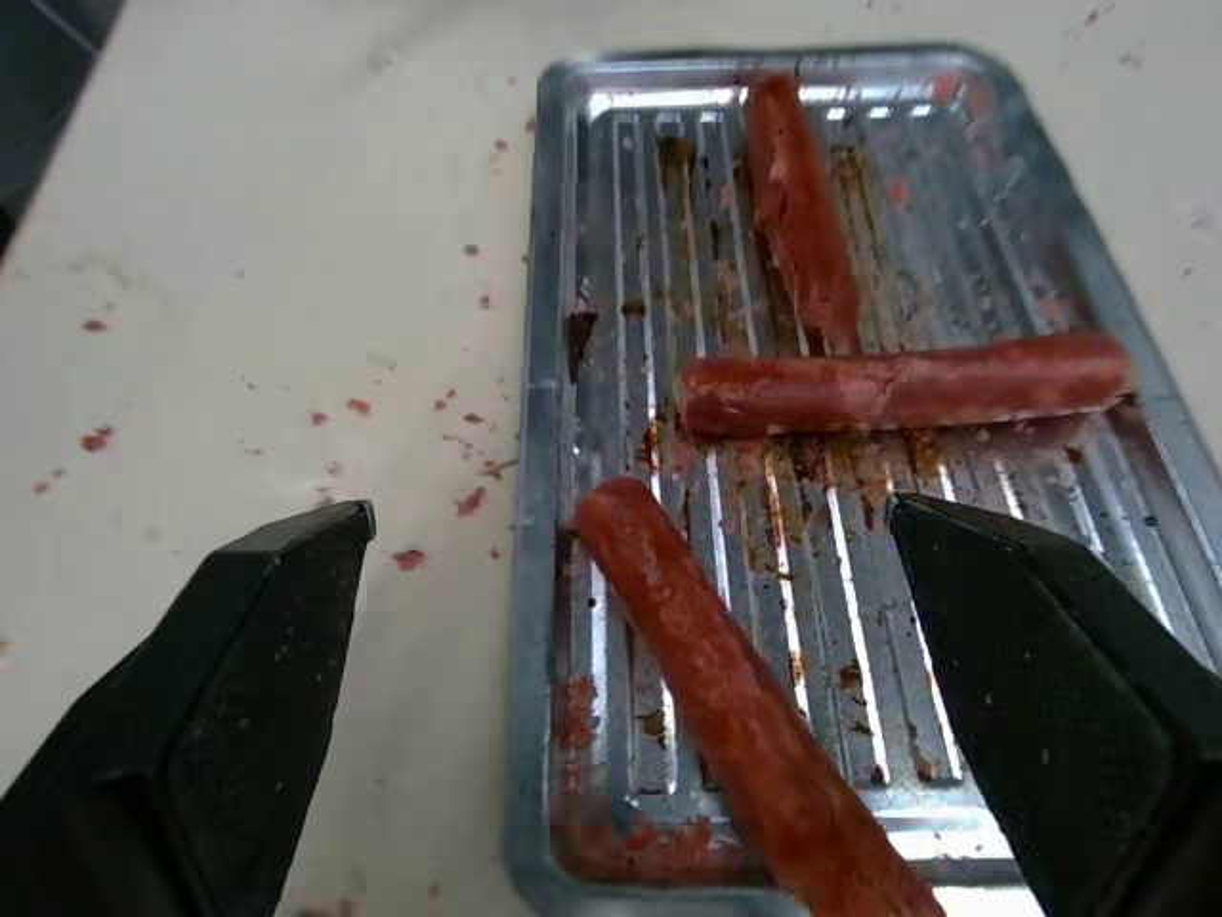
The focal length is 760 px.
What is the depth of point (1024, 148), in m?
0.220
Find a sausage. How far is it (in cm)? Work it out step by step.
Position in the image: (736, 709)
Opposite edges: (699, 751), (783, 692)
Size in the image = √((783 - 699)² + (751 - 692)²) = 103 px
True size ≈ 1.8 cm
Depth = focal length × true size / size in the image = 760 × 1.8 / 103 = 13.3 cm
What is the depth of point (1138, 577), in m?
0.158
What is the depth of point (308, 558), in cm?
7.9
